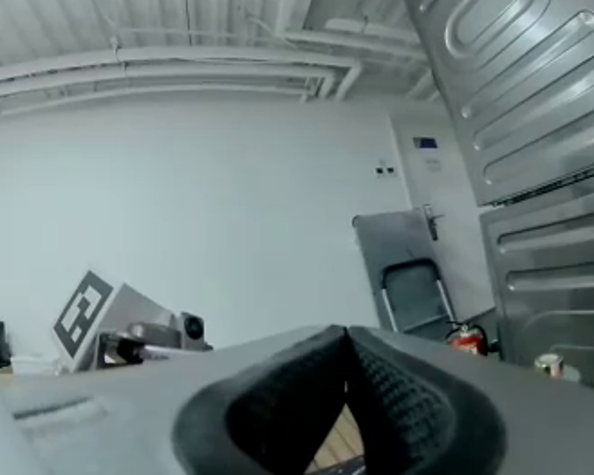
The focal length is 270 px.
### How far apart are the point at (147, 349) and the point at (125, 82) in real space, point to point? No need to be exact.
8 ft

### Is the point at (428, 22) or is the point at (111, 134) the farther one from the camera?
the point at (111, 134)

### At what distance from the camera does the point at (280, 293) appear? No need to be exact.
6 ft

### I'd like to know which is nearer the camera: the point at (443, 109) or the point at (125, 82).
the point at (125, 82)

